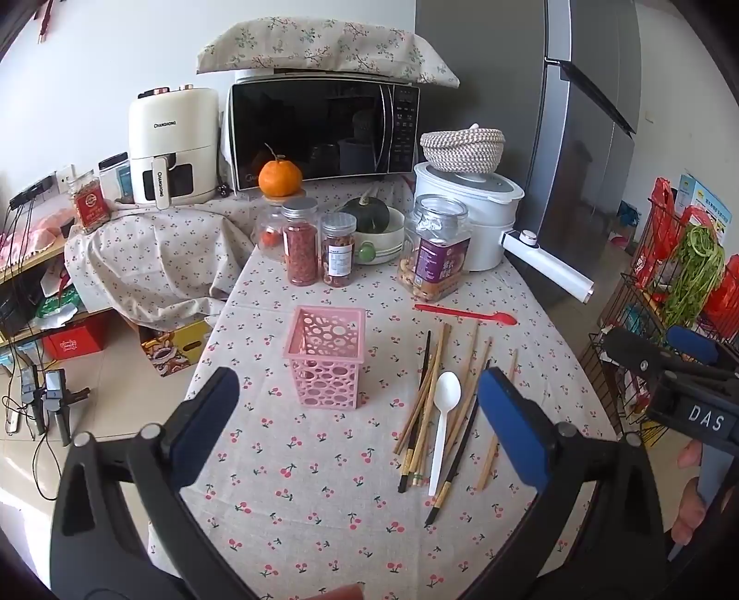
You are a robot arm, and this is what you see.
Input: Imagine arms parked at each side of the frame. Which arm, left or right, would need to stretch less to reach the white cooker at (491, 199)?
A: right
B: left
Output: A
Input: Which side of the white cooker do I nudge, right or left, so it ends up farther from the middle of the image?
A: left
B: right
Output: A
